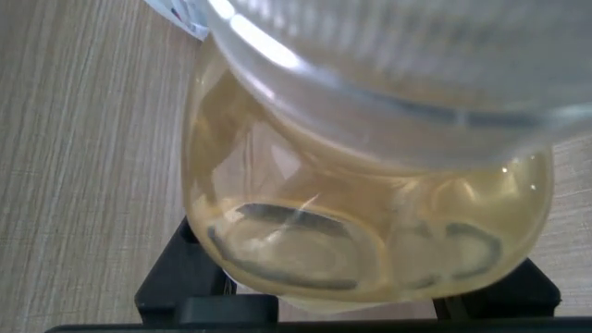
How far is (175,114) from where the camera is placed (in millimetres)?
289

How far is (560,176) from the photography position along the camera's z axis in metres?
0.258

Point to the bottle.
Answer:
(370, 176)

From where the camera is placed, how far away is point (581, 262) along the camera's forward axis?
240 mm
